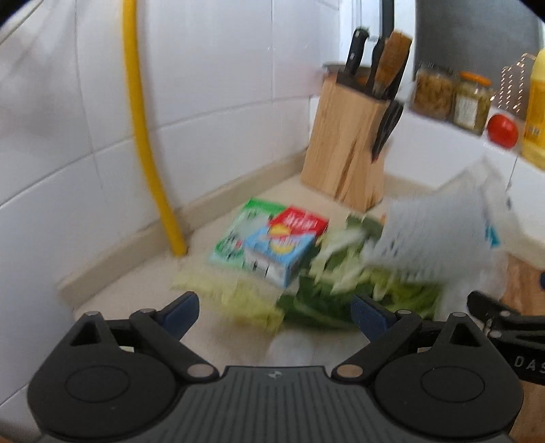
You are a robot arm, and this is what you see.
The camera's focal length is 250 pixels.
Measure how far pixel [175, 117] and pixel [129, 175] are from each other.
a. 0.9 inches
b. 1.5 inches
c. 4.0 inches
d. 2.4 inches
c

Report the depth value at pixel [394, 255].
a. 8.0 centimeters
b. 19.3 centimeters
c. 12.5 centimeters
b

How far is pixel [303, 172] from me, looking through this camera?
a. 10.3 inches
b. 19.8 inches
b

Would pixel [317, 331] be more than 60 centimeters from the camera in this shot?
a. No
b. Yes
a

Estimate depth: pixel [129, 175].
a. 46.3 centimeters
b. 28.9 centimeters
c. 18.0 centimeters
b

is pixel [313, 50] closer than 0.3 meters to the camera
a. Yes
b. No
b

